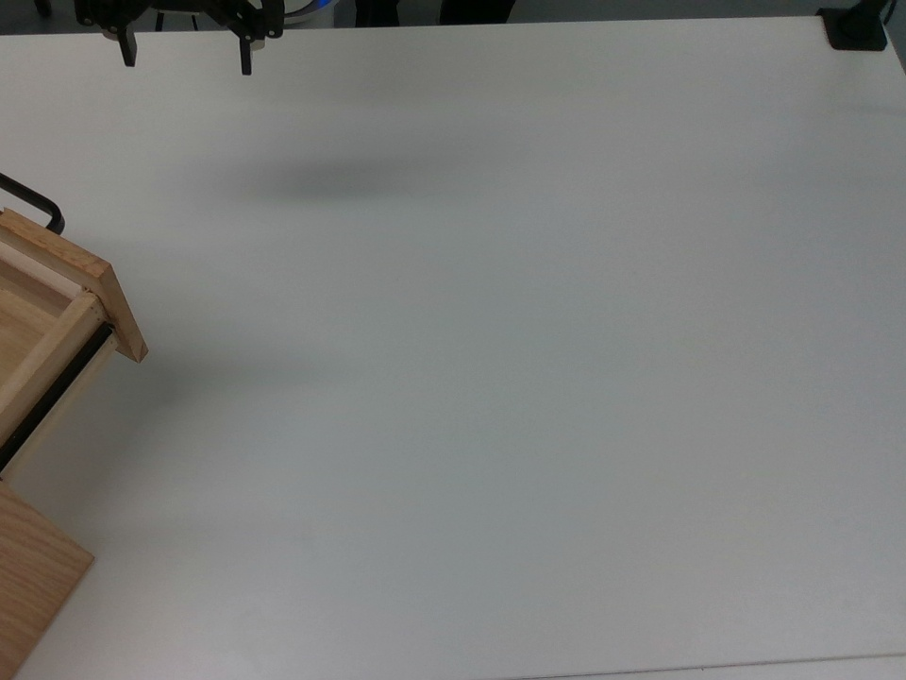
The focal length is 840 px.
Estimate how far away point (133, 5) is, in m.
0.600
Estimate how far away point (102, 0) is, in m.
0.626
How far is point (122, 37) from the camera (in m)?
0.638
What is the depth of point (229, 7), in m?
0.612
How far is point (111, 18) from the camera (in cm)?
62.0
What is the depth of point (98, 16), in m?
0.625
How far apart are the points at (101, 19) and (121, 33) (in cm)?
1.7
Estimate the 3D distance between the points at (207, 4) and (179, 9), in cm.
2.6
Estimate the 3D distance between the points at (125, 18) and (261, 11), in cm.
10.2
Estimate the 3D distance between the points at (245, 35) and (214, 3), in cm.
3.9
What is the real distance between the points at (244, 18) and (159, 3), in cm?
6.5
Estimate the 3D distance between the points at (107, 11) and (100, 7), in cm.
0.6
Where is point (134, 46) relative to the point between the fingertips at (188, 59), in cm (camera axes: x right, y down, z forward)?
-4.2, -0.9, -0.4
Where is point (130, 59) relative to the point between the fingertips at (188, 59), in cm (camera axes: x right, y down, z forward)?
-4.3, 0.3, -1.2
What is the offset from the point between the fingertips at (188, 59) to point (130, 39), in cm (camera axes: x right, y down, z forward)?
-4.2, -1.1, -1.5
